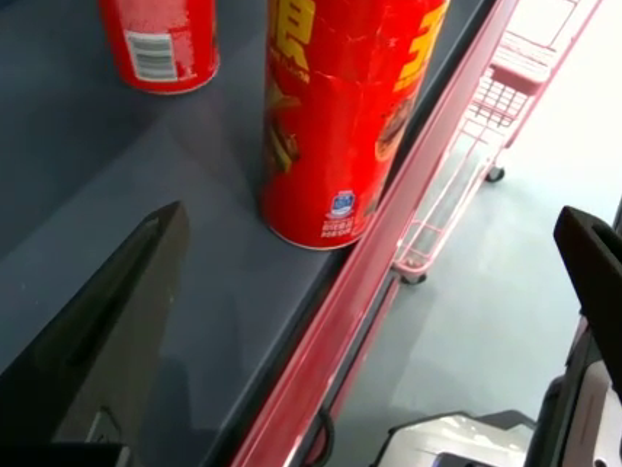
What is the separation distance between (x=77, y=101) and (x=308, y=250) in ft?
0.607

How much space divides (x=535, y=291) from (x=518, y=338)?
173 mm

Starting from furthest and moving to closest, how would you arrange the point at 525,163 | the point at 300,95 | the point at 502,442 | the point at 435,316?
the point at 525,163, the point at 435,316, the point at 502,442, the point at 300,95

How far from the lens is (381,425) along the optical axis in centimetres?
110.4

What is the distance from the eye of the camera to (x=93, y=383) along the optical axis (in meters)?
0.080

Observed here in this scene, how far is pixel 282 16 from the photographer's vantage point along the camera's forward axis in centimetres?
16.5

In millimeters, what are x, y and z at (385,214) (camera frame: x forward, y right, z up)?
(292, 47, 11)

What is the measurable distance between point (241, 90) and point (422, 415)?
3.317ft

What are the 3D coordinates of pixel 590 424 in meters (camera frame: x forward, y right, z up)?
(0.316, 0.196, -0.133)

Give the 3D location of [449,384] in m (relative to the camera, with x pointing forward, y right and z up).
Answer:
(1.181, 0.356, -0.385)

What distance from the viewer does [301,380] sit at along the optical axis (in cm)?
23.3

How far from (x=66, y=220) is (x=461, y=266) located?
1253mm

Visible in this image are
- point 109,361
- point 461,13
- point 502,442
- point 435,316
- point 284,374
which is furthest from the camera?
point 435,316

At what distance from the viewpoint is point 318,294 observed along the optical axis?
0.827 ft

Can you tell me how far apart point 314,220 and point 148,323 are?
14.6 cm

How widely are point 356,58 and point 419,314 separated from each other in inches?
46.38

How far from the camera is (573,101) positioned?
1809 millimetres

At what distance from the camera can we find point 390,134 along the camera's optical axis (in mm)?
204

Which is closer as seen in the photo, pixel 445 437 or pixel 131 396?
pixel 131 396

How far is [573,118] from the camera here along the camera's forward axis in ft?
5.784

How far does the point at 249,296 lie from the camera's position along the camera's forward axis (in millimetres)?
248

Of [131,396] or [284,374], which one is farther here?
[284,374]

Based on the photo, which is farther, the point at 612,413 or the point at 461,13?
the point at 461,13
